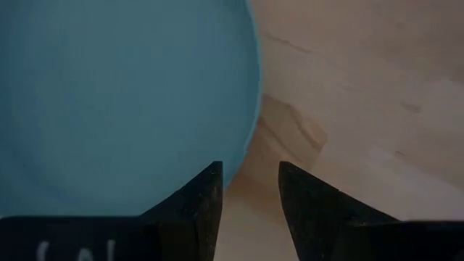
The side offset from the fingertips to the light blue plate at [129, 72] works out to 7.0 centimeters to the left.
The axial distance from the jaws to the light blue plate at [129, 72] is 3.9 centimeters.
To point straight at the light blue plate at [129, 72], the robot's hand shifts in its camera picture up.
